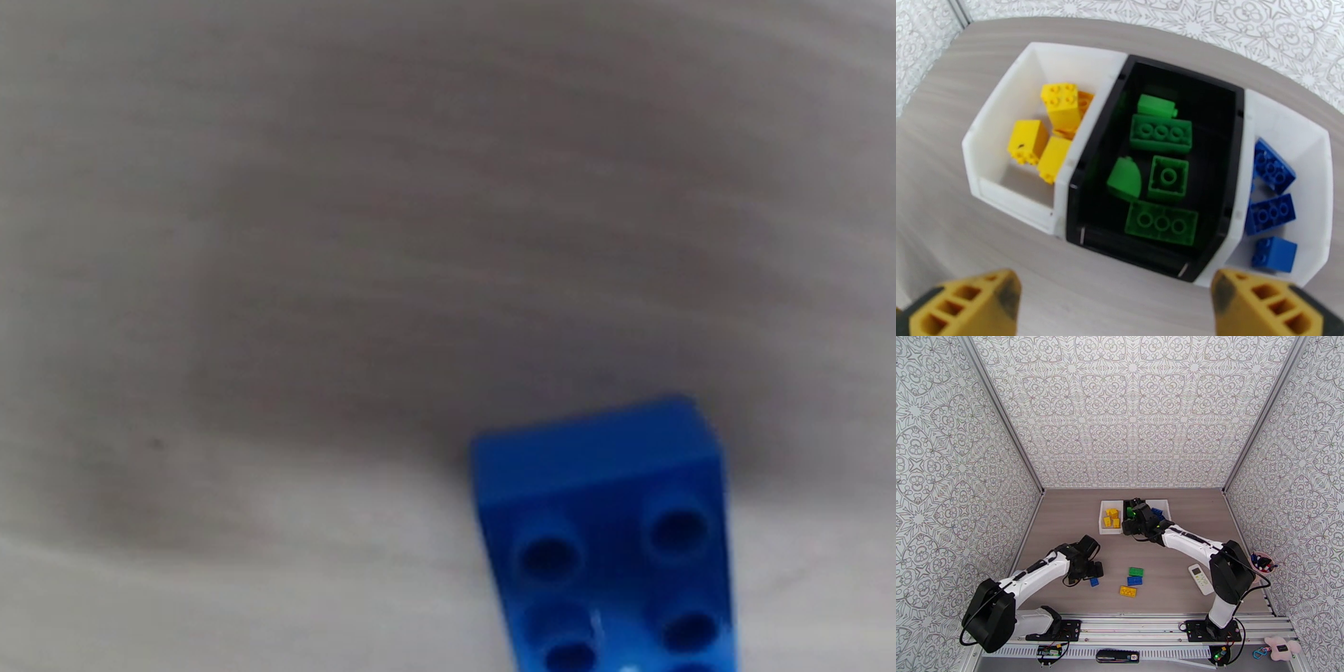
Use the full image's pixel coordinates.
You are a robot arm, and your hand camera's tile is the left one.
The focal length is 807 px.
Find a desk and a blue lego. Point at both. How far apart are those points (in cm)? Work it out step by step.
Desk: at (211, 233), depth ~ 10.0 cm
Blue lego: at (606, 604), depth ~ 10.3 cm
Gap in the image plane ~ 7.3 cm
Depth gap = 10.3 - 10.0 = 0.3 cm
Distance = sqrt(gap in the image plane**2 + depth gap**2) = sqrt(7.3**2 + 0.3**2) = 7.3 cm
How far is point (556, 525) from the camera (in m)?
0.097
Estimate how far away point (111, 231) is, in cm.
9.9
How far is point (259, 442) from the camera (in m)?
0.112
